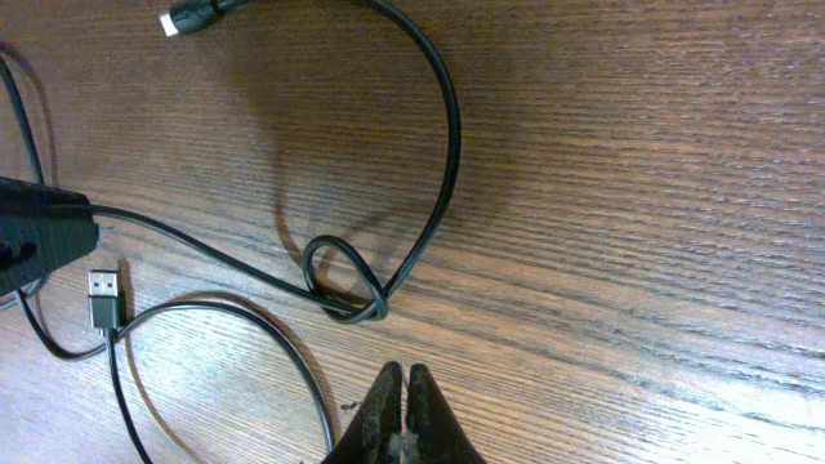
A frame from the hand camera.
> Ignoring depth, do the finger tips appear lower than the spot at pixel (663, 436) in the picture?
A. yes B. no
B.
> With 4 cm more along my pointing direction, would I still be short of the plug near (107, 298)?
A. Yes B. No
A.
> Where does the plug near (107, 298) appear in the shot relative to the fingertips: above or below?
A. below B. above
B.
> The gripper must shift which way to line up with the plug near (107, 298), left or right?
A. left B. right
A.
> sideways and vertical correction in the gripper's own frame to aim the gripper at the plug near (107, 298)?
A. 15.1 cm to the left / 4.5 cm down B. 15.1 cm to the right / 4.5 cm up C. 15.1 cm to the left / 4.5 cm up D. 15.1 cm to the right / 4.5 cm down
A.
